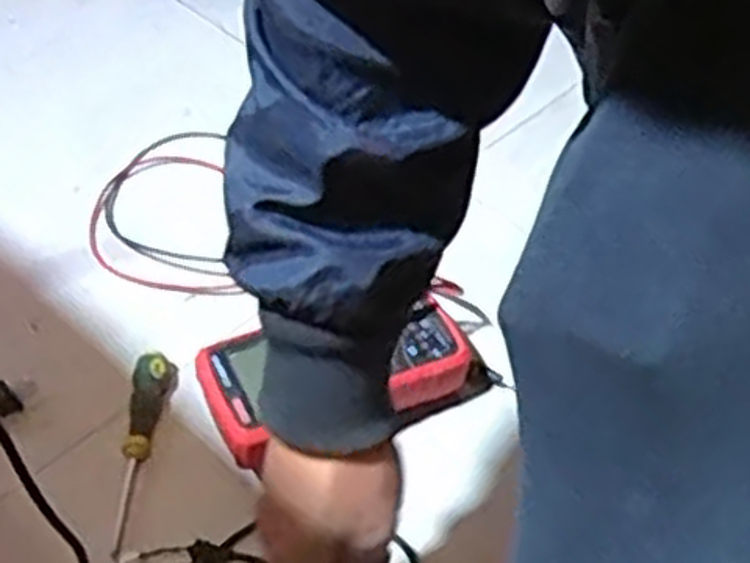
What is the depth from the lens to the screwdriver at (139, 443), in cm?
71.1
